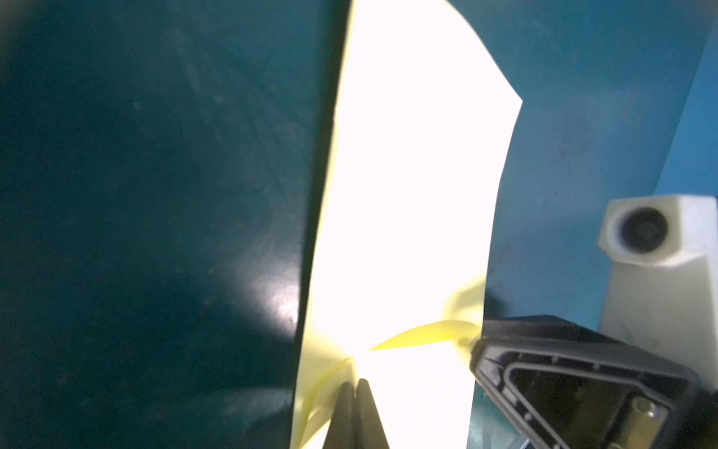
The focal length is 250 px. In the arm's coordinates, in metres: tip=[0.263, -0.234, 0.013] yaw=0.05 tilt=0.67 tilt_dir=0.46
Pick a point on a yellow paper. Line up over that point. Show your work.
Yellow paper: pixel (427, 111)
Going straight down, the gripper lands at: (348, 374)
Error right in the picture ≈ 0.029 m
Error up in the picture ≈ 0.092 m
Picture right, in the arm's axes = (cos(yaw), sin(yaw)) = (cos(0.05), sin(0.05)) = (0.999, 0.050)
Picture up, in the arm's axes = (-sin(yaw), cos(yaw)) = (-0.050, 0.999)
Move = error right × picture right + error up × picture up = 0.029 × (0.999, 0.050) + 0.092 × (-0.050, 0.999) = (0.024, 0.093) m
Goal = tip + move = (0.263, -0.234) + (0.024, 0.093) = (0.287, -0.141) m
Length of the move = √(0.024² + 0.093²) = 0.096 m
Lined up before moving (within 0.02 m)? 0.096 ≥ 0.02, so no
